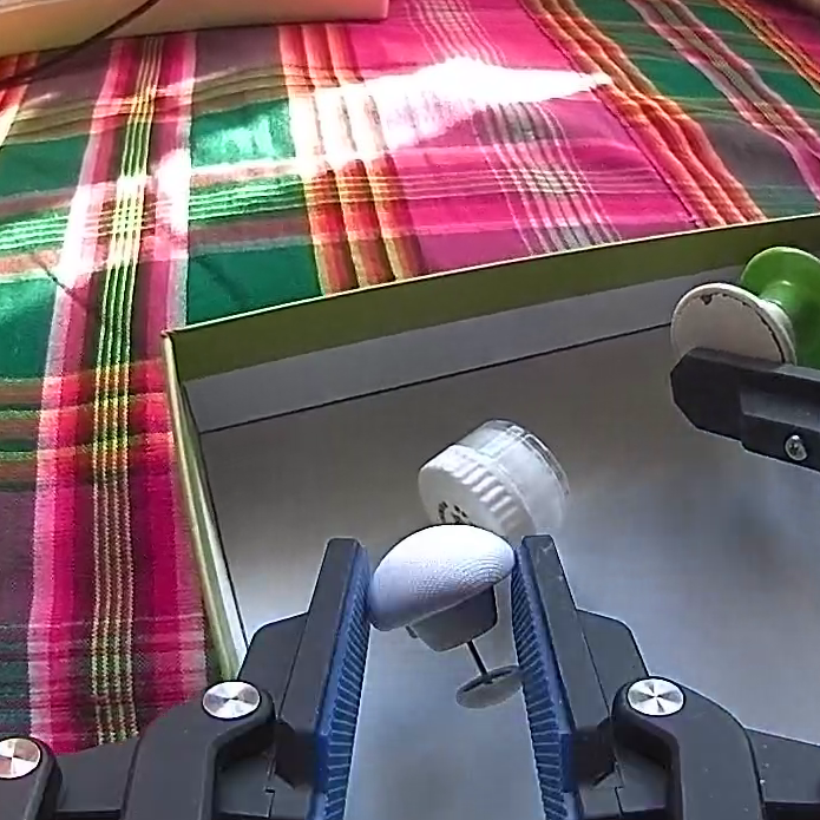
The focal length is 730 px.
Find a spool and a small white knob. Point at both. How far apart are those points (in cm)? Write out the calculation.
Spool: pixel (762, 317), depth ≈ 13.7 cm
Small white knob: pixel (438, 577), depth ≈ 10.7 cm
Difference in the image plane ≈ 7.9 cm
Depth difference = 13.7 − 10.7 = 3.0 cm
Straight-line distance = √(difference in the image plane² + depth difference²) = √(7.9² + 3.0²) = 8.5 cm
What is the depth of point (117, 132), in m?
0.231
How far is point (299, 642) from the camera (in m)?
0.092
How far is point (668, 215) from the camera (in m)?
0.230
